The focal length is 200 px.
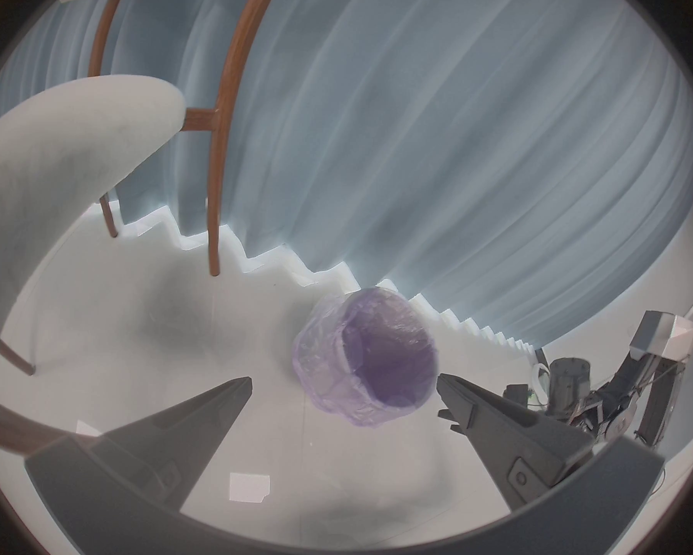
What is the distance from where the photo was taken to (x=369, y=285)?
0.705 meters

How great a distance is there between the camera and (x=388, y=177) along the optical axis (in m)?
0.441

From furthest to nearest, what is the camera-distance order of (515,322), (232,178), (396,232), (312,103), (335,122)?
(515,322) → (396,232) → (232,178) → (335,122) → (312,103)

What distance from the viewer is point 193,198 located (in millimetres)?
410

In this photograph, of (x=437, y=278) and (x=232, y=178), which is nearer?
(x=232, y=178)

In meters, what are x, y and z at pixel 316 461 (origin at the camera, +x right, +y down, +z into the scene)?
(-0.068, 0.427, 0.356)

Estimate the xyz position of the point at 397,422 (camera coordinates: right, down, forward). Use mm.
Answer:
(156, 431, 504)

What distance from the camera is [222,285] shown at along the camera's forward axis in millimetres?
524

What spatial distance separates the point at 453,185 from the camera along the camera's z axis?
42.5 centimetres

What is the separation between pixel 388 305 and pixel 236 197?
0.481 meters

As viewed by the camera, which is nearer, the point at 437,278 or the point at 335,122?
the point at 335,122

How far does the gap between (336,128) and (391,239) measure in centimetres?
34.3

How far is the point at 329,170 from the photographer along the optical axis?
1.536 feet

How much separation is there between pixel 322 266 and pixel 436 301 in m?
0.547

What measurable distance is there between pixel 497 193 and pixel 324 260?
56.6 centimetres

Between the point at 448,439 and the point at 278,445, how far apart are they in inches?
21.97

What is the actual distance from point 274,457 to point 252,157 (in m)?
0.674

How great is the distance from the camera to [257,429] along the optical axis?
350mm

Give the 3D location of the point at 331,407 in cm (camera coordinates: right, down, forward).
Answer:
(-2.6, 22.5, 30.7)

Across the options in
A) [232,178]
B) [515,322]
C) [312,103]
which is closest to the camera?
[312,103]

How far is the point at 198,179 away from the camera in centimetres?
39.2

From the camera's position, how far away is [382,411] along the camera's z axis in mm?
271

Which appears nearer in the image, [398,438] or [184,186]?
[184,186]
